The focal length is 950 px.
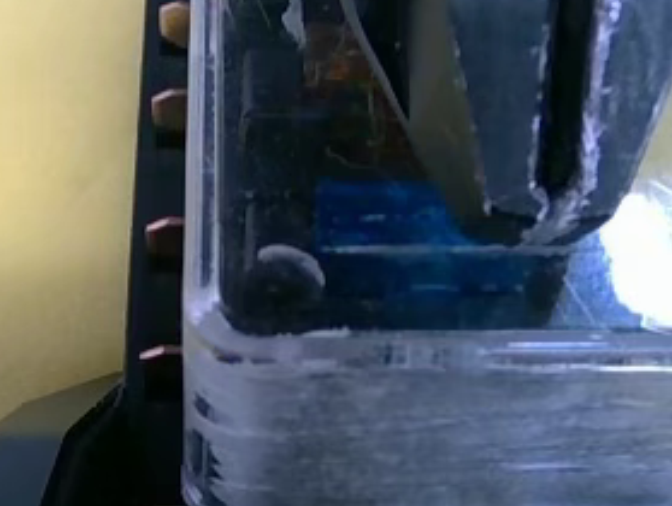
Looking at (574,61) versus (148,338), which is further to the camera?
(148,338)

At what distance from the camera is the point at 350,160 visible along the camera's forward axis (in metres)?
0.065

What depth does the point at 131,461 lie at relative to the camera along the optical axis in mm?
79

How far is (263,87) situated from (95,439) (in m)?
0.030

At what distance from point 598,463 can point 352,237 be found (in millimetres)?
24

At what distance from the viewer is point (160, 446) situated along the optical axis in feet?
0.261

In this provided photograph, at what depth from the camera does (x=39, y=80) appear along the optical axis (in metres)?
0.133

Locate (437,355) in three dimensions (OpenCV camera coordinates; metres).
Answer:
(0.006, 0.006, 0.058)

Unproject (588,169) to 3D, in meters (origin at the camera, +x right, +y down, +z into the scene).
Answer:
(0.016, -0.005, 0.062)

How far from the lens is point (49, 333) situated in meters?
0.107

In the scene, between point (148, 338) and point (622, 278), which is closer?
point (622, 278)

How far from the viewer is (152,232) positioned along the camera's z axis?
92 mm

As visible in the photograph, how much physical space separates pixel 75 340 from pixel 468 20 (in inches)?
2.59

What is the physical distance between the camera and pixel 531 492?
6.8cm

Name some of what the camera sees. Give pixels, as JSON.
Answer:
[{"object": "blue fuse", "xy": [398, 218]}, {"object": "clear cover", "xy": [482, 379]}]

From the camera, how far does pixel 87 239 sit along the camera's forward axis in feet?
0.380

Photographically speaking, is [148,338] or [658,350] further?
[148,338]
